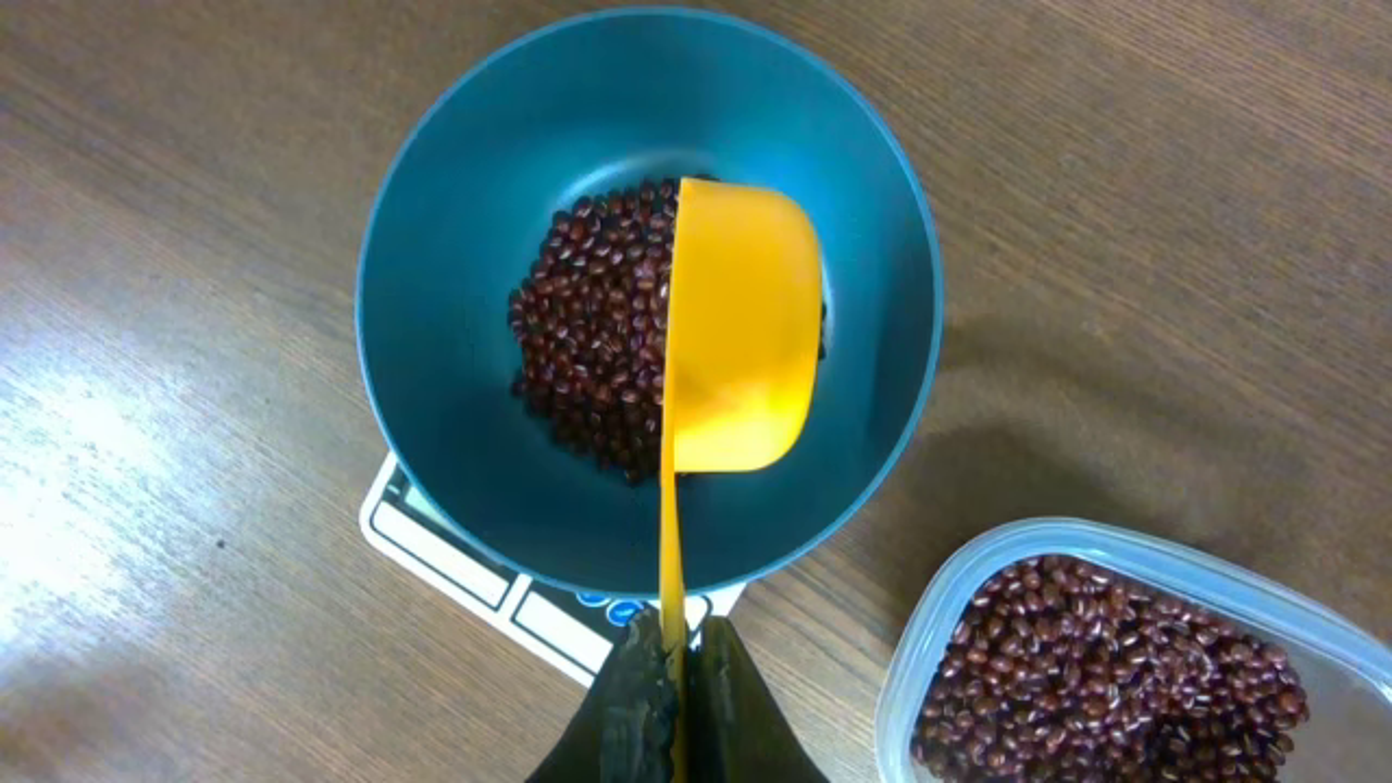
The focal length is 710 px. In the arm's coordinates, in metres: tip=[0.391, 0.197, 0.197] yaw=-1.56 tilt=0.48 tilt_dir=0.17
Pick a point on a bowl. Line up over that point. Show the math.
Bowl: pixel (636, 94)
Going straight down, the gripper lands at: (727, 513)
Offset right in the picture ~ -0.030 m
Offset up in the picture ~ 0.138 m
Picture right, in the arm's axes = (cos(yaw), sin(yaw)) = (cos(-1.56), sin(-1.56)) = (0.011, -1.000)
Picture up, in the arm's axes = (-sin(yaw), cos(yaw)) = (1.000, 0.011)
Move = offset right * picture right + offset up * picture up = -0.030 * (0.011, -1.000) + 0.138 * (1.000, 0.011) = (0.138, 0.032) m
Goal = tip + move = (0.391, 0.197) + (0.138, 0.032) = (0.529, 0.229) m
Length of the move = sqrt(0.138**2 + 0.032**2) = 0.142 m
Already lined up (within 0.02 m)? 0.142 >= 0.02, so no
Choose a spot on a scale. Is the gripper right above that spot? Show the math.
Scale: pixel (562, 623)
Going straight down, the gripper lands at: (727, 513)
Offset right in the picture ~ -0.070 m
Offset up in the picture ~ -0.052 m
Picture right, in the arm's axes = (cos(yaw), sin(yaw)) = (cos(-1.56), sin(-1.56)) = (0.011, -1.000)
Picture up, in the arm's axes = (-sin(yaw), cos(yaw)) = (1.000, 0.011)
Move = offset right * picture right + offset up * picture up = -0.070 * (0.011, -1.000) + (-0.052) * (1.000, 0.011) = (-0.053, 0.069) m
Goal = tip + move = (0.391, 0.197) + (-0.053, 0.069) = (0.338, 0.266) m
Length of the move = sqrt((-0.053)**2 + 0.069**2) = 0.087 m
Lined up (within 0.02 m)? 0.087 >= 0.02, so no
